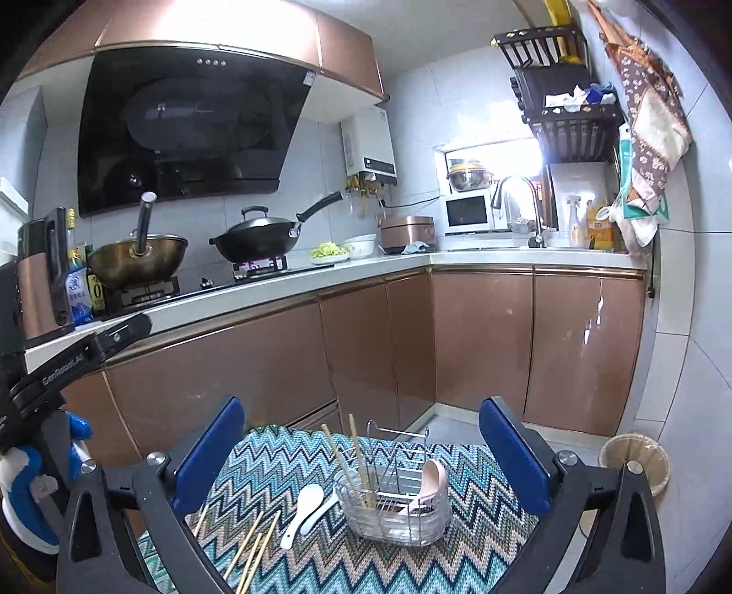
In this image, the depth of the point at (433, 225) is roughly 62in.
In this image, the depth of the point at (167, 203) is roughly 34in.
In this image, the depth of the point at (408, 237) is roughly 59in.
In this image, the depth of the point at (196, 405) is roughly 21in.
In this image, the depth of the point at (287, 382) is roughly 28in.
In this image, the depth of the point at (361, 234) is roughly 66in.
